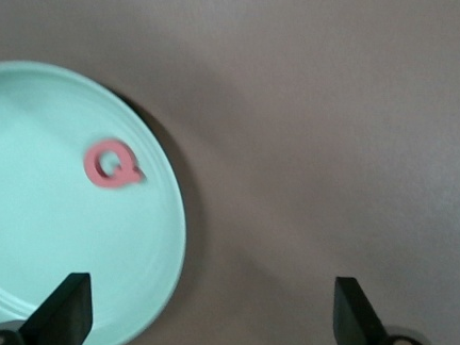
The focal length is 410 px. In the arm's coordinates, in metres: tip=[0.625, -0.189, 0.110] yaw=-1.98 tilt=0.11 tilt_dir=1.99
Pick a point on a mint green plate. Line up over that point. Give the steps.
Mint green plate: at (0, 211)
Where the gripper would land: (236, 205)
Error right in the picture ≈ -0.167 m
Error up in the picture ≈ -0.005 m
Picture right, in the arm's axes = (cos(yaw), sin(yaw)) = (cos(-1.98), sin(-1.98)) = (-0.398, -0.917)
Picture up, in the arm's axes = (-sin(yaw), cos(yaw)) = (0.917, -0.398)
Move = error right * picture right + error up * picture up = -0.167 * (-0.398, -0.917) + (-0.005) * (0.917, -0.398) = (0.062, 0.155) m
New position = tip + move = (0.625, -0.189) + (0.062, 0.155) = (0.687, -0.034) m
Distance to move = sqrt(0.062^2 + 0.155^2) = 0.167 m
Already lined up (within 0.02 m)? 0.167 >= 0.02, so no
